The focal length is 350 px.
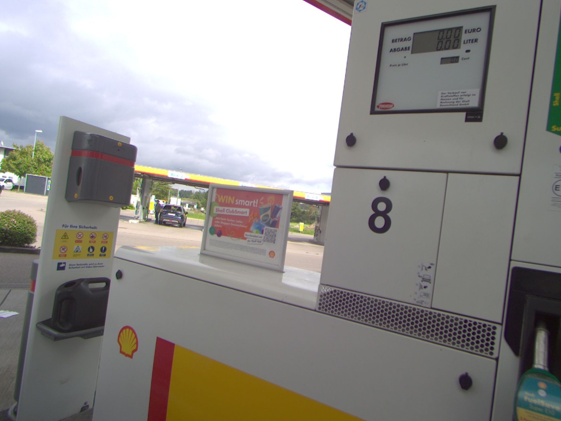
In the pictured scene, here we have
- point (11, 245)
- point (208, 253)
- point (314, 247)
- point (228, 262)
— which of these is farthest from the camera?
point (314, 247)

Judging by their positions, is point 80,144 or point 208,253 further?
point 208,253

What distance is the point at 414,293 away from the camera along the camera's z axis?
10096mm

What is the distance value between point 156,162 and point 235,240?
1975cm

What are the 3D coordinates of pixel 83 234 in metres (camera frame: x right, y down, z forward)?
(-8.15, 0.95, 14.59)

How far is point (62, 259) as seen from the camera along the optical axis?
7917 mm

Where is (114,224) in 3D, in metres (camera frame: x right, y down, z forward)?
(-1.05, 0.09, 2.22)

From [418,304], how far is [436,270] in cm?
1247

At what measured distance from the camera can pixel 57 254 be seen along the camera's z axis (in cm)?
823

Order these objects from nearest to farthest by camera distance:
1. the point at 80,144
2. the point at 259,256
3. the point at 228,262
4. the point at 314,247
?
the point at 80,144 < the point at 228,262 < the point at 259,256 < the point at 314,247

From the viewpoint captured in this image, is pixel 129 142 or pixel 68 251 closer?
pixel 129 142

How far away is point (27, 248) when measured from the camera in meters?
8.50

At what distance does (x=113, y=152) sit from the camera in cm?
177

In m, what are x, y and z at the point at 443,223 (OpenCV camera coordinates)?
(12.82, 1.02, 26.85)

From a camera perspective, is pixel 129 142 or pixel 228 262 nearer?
pixel 129 142

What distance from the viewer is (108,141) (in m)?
2.18

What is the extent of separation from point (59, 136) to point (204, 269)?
23.8ft

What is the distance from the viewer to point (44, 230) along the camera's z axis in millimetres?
13895

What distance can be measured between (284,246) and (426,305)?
1459cm

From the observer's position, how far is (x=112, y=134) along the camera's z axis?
220 cm

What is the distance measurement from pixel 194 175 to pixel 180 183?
19.8 ft

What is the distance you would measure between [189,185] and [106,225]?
83.8ft

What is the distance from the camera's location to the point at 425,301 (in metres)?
9.19
